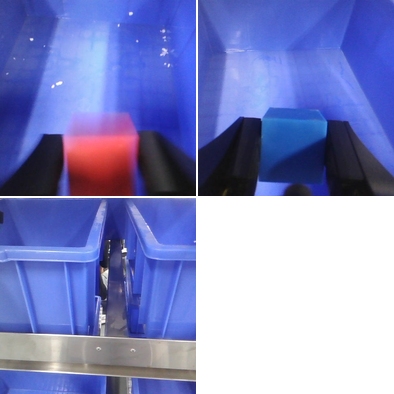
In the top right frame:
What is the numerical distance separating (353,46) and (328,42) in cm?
6.9

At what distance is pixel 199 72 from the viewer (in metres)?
0.358

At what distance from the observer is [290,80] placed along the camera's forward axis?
411 millimetres

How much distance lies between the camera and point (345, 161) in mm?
78

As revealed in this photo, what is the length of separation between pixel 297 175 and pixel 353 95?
12.37 inches

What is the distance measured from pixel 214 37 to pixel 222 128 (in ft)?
0.682

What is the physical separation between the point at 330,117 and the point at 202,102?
22.8 centimetres

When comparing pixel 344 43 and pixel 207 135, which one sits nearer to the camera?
pixel 207 135

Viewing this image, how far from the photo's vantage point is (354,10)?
420 mm

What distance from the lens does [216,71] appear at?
0.409m

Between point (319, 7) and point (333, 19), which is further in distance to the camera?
point (333, 19)

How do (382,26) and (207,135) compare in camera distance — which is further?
(382,26)

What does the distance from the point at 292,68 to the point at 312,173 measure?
346 millimetres

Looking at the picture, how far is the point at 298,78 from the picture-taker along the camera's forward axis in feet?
1.370

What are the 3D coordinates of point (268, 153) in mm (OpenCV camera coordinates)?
(-14, 28, 102)

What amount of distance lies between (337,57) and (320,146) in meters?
0.401

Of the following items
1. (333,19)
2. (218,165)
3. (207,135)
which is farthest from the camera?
(333,19)

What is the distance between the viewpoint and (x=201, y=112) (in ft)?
1.111

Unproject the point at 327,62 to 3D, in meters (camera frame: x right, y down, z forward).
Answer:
(0.071, -0.081, 0.459)

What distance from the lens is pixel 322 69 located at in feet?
1.448

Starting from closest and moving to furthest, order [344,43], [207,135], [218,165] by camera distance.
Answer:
[218,165] < [207,135] < [344,43]

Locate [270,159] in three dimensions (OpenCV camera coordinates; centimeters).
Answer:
(-1.3, 3.1, 10.3)

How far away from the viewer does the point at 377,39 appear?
0.351 meters
